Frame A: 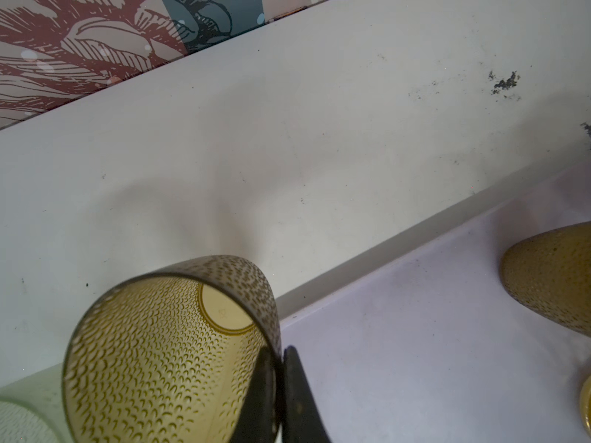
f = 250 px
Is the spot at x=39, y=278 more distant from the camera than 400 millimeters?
No

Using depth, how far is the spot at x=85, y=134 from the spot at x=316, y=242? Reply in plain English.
I get 244 millimeters.

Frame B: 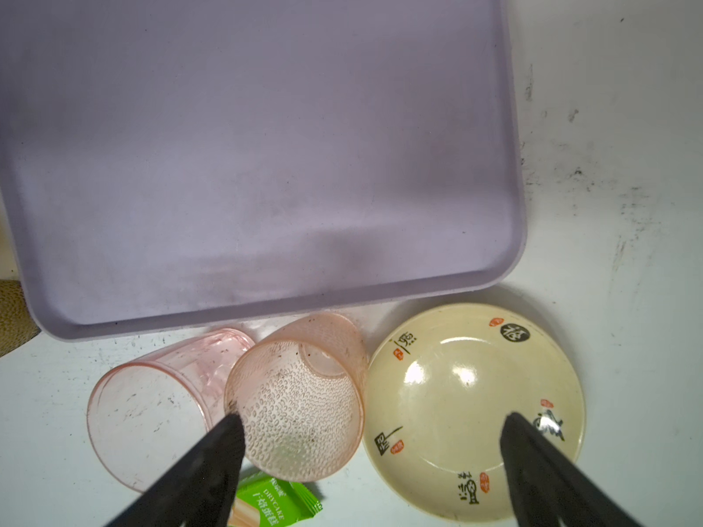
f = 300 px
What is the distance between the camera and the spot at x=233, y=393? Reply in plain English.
Approximately 169 millimeters.

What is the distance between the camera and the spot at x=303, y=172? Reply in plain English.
That's 211 millimeters.

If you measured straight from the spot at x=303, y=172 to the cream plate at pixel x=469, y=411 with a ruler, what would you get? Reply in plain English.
Approximately 201 millimeters.

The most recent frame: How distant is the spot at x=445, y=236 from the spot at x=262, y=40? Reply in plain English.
About 176 millimeters, straight-line.

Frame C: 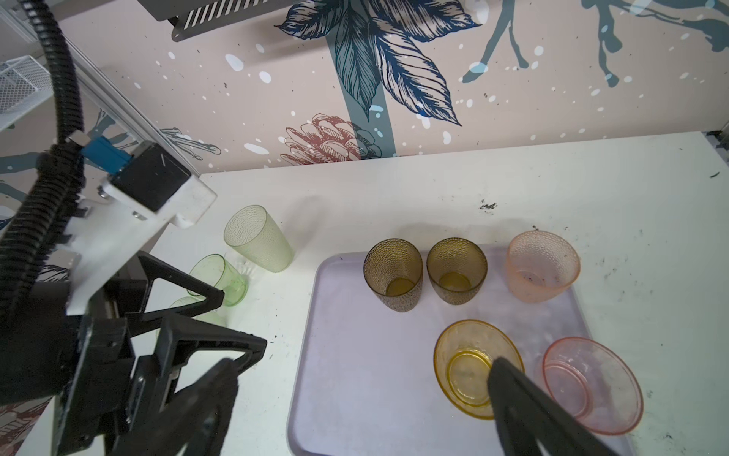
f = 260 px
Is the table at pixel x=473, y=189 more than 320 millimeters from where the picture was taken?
Yes

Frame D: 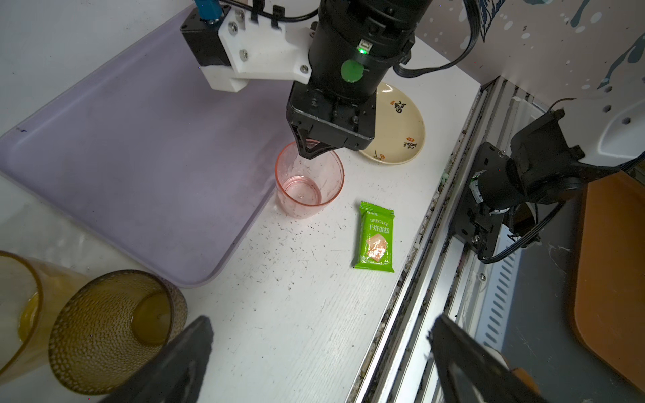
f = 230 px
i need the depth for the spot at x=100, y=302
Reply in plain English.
It's about 184 millimeters away.

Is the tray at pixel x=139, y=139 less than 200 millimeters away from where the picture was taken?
No

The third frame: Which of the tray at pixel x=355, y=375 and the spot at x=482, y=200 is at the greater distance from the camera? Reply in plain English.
Farther: the spot at x=482, y=200

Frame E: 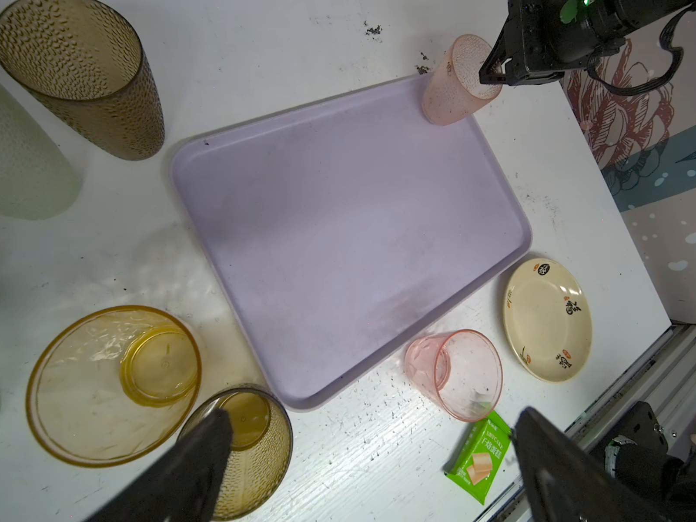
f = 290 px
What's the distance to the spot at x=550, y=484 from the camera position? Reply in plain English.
Estimated at 75 millimeters.

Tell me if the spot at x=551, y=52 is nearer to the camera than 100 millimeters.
No

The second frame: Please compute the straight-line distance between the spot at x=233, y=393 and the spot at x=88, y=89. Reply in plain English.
About 237 millimeters, straight-line.

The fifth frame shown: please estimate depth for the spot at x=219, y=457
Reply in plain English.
The camera is 93 millimeters from the spot at x=219, y=457.

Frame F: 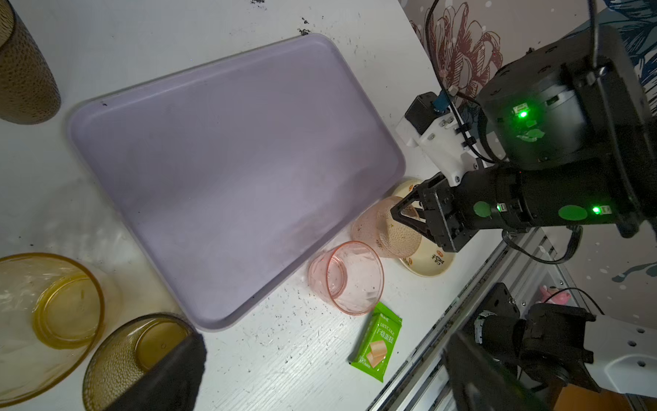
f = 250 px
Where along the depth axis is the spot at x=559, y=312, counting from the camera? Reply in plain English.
About 336 millimeters.

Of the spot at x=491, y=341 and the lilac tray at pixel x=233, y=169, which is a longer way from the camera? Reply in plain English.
The spot at x=491, y=341, it's more distant.

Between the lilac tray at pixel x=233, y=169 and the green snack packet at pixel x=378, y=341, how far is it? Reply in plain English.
Best guess: 286 millimeters.

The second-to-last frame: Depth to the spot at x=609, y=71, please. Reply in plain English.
Approximately 466 millimeters.

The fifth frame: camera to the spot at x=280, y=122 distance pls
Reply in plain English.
332 millimeters or so.

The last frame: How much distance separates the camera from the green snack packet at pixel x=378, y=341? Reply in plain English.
Close to 337 millimeters.

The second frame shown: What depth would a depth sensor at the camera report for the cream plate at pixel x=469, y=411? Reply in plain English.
That's 212 millimeters.

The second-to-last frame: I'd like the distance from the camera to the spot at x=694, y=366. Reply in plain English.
448 millimeters.

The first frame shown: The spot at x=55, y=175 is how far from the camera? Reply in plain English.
I'd say 223 millimeters.

